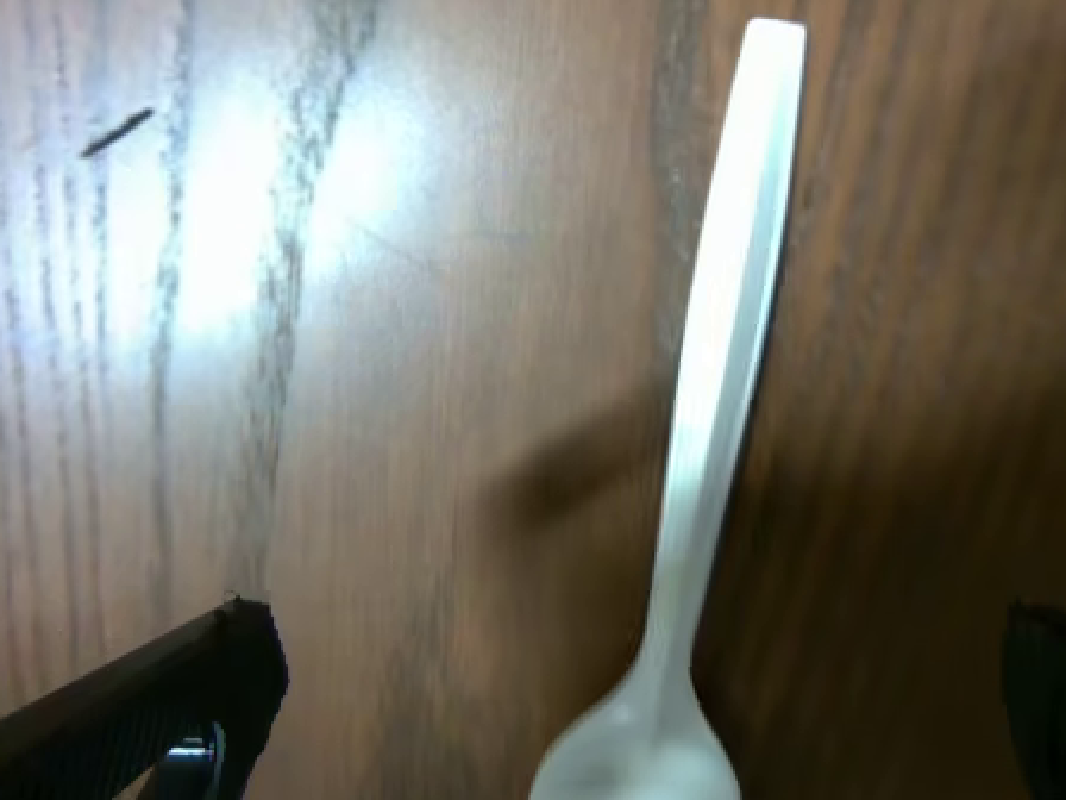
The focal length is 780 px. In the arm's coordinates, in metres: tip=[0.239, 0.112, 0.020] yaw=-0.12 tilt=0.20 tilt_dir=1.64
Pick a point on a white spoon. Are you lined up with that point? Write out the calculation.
White spoon: at (638, 751)
Spot straight below the gripper: (633, 523)
Gap right in the image ≈ 0.001 m
Gap up in the image ≈ -0.042 m
Image right, in the arm's axes = (cos(yaw), sin(yaw)) = (cos(-0.12), sin(-0.12)) = (0.993, -0.120)
Image up, in the arm's axes = (-sin(yaw), cos(yaw)) = (0.120, 0.993)
Move = gap right · image right + gap up · image up = 0.001 · (0.993, -0.120) + (-0.042) · (0.120, 0.993) = (-0.004, -0.042) m
Goal = tip + move = (0.239, 0.112) + (-0.004, -0.042) = (0.235, 0.070) m
Length of the move = √((-0.004)² + (-0.042)²) = 0.042 m
Lined up (within 0.02 m)? 0.042 ≥ 0.02, so no
